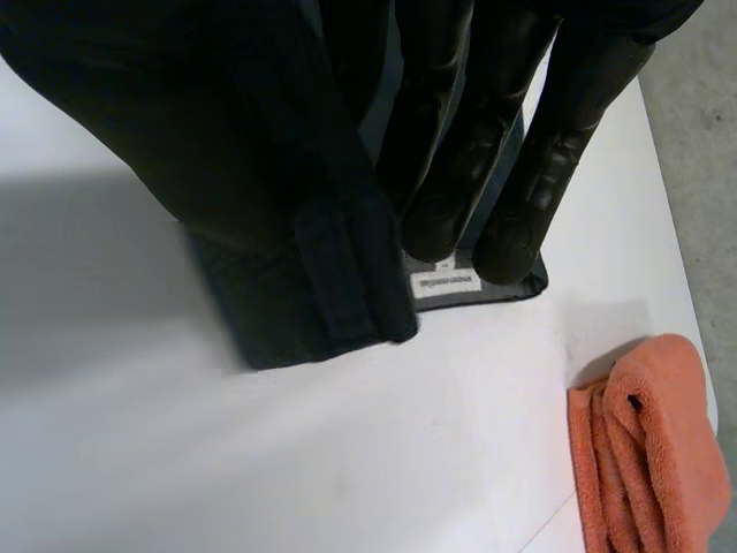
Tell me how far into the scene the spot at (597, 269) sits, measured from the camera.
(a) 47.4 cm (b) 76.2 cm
a
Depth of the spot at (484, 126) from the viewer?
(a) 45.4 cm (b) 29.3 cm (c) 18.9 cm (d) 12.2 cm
d
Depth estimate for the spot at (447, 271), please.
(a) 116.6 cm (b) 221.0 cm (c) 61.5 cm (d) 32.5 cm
d
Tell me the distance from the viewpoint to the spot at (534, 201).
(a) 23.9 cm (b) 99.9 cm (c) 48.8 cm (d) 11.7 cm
d
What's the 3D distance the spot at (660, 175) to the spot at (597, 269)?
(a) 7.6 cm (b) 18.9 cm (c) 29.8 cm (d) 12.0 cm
c
